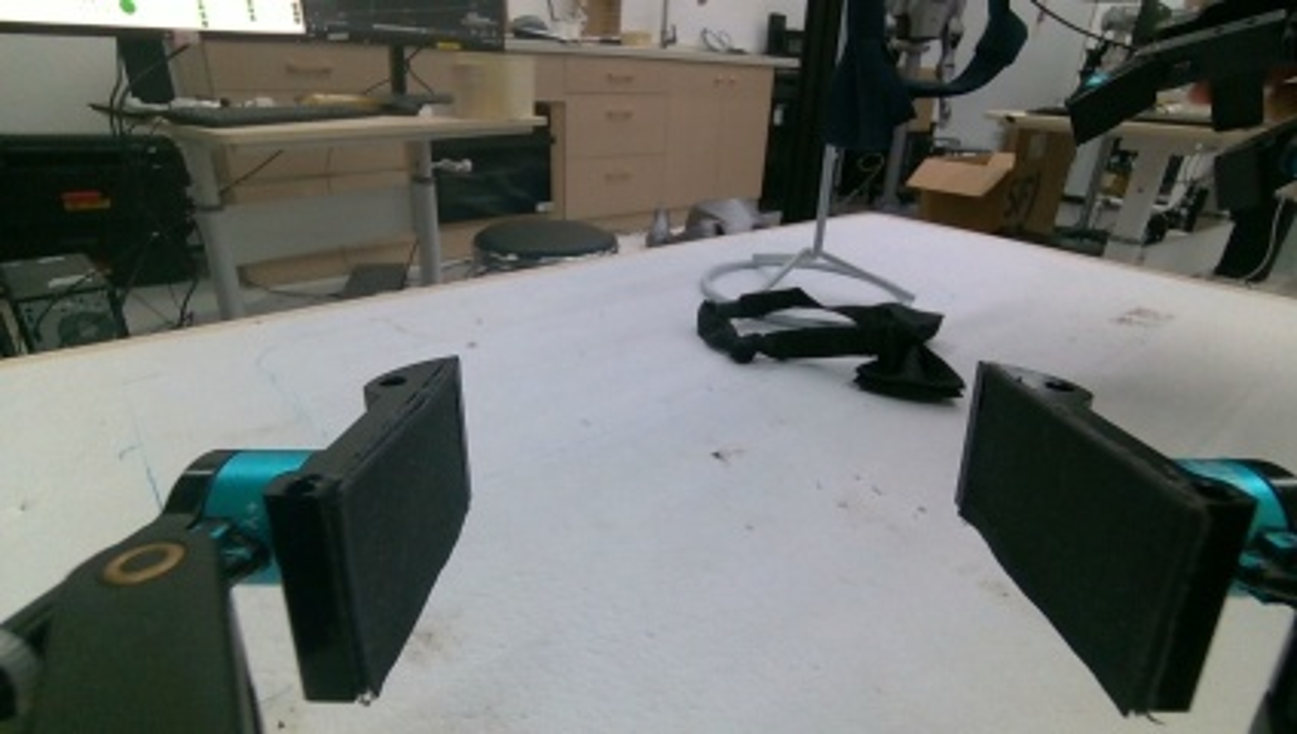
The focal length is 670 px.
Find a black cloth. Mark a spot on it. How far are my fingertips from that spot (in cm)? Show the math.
Where the fingertips would meet: at (705, 410), depth: about 11.4 cm
Black cloth: at (888, 328), depth: about 32.7 cm
Ahead = object depth - fingertip depth = 32.7 - 11.4 = 21.3 cm
Right of the fingertips: about 10.8 cm
Down from the fingertips: about -2.6 cm
Total distance = sqrt(ahead^2 + right^2 + down^2) = sqrt(21.3^2 + 10.8^2 + (-2.6)^2) = 24.0 cm
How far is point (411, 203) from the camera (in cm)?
196.2
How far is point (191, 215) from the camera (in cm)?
221.8
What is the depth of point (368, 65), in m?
2.27
